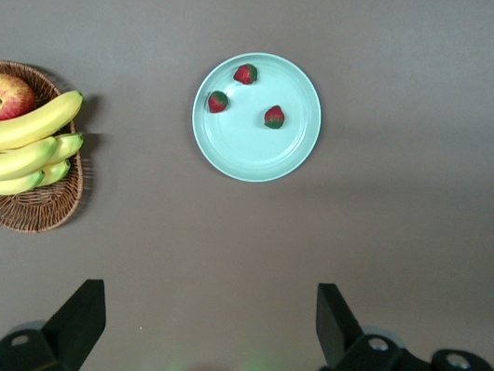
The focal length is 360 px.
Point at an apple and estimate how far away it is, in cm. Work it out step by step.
Position in the image: (4, 97)
Edge pixels: (4, 74), (4, 119)
Apparent size = 119 - 74 = 45 px
Physical size ≈ 6.6 cm
Distance from the camera = focal length * physical size / apparent size = 360 * 6.6 / 45 = 52.8 cm
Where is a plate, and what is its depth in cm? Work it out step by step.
Position in the image: (248, 151)
Edge pixels: (192, 116), (321, 116)
Apparent size = 321 - 192 = 129 px
Physical size ≈ 19.9 cm
Distance from the camera = focal length * physical size / apparent size = 360 * 19.9 / 129 = 55.5 cm
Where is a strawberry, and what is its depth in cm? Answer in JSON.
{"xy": [246, 74], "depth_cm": 53.6}
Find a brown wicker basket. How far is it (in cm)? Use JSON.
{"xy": [37, 210], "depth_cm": 61.8}
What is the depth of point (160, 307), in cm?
66.3
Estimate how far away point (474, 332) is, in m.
0.65
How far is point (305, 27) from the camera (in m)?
0.55
